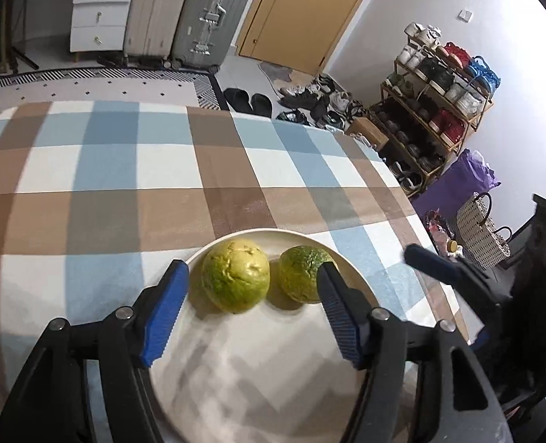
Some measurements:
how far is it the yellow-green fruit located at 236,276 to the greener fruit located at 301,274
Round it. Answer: The distance is about 0.06 meters.
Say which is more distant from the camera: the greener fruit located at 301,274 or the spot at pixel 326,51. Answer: It would be the spot at pixel 326,51.
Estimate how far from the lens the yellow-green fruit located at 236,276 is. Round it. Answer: That's 0.16 meters.
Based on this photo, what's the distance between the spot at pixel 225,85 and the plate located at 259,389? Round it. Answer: Somewhere around 1.71 meters.
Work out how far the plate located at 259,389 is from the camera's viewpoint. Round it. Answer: About 0.16 meters.
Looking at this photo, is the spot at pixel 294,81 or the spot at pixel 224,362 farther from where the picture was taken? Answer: The spot at pixel 294,81 is the farther one.
